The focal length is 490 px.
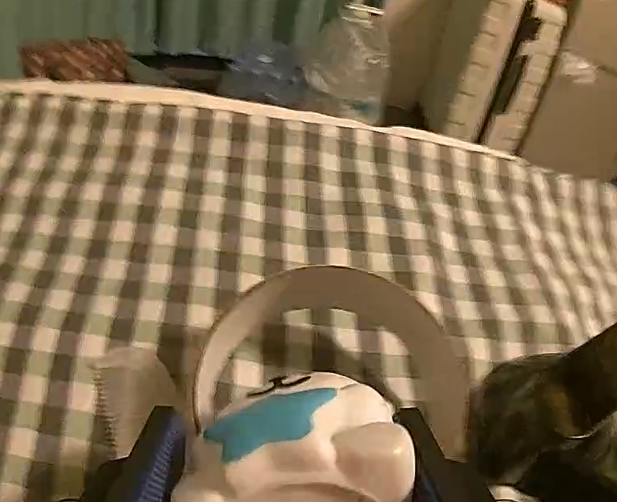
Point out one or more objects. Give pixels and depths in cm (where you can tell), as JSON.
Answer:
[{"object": "white ring-shaped holder", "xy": [433, 338]}, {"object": "checked cloth", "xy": [160, 194], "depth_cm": 21.4}, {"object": "clear plastic cup", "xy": [136, 386]}]

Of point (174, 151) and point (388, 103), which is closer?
point (174, 151)

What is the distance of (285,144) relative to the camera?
24.6 cm

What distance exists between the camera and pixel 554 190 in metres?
0.272

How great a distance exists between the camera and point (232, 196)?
0.222m

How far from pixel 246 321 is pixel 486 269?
0.386 feet

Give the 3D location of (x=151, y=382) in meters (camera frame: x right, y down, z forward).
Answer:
(-0.052, 0.043, 0.154)

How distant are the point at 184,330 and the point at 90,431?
1.99 inches

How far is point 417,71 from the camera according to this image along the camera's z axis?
1740 millimetres

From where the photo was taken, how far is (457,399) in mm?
148

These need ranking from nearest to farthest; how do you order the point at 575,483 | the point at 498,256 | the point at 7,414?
the point at 575,483
the point at 7,414
the point at 498,256

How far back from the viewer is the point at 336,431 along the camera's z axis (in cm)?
9.3

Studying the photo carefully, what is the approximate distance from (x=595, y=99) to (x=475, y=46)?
17.74 inches

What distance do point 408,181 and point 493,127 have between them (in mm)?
1378

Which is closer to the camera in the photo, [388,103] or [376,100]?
[376,100]

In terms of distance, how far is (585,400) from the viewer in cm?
13.2

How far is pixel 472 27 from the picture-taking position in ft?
4.323

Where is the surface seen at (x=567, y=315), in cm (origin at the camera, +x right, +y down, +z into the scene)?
(12.4, 2.8, 21.1)
